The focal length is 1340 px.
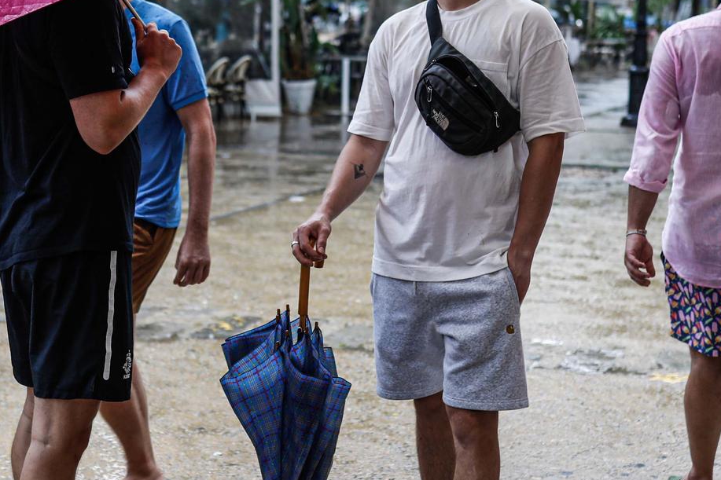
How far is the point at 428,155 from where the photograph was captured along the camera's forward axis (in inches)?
135

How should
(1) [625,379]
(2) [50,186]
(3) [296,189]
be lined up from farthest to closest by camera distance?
(3) [296,189]
(1) [625,379]
(2) [50,186]

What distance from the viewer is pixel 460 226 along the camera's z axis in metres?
3.39

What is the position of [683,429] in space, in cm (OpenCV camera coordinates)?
(123, 72, 523)

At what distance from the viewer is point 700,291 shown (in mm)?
4117

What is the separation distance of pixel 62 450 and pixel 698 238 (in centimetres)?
199

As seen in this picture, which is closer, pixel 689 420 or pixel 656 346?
pixel 689 420

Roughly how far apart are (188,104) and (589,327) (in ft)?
11.6

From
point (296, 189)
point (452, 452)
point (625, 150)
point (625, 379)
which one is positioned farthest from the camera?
point (625, 150)

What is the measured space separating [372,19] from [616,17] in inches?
1131

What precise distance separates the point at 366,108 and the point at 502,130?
45cm

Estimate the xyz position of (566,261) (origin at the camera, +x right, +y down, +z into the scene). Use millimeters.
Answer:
(1304, 133, 8636)

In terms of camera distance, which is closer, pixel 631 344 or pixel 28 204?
pixel 28 204

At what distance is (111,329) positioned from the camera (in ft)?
10.3

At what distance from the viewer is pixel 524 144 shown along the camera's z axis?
3450 millimetres

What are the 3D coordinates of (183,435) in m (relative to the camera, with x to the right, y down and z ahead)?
(-0.67, 0.74, 5.05)

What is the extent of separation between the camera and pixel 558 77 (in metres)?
3.37

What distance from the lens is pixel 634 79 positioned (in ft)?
62.1

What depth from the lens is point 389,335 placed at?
3.54 m

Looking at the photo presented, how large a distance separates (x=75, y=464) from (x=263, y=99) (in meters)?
16.4

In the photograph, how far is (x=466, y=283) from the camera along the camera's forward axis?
11.1 feet

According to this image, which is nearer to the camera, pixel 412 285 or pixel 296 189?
pixel 412 285

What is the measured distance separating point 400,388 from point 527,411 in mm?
2022
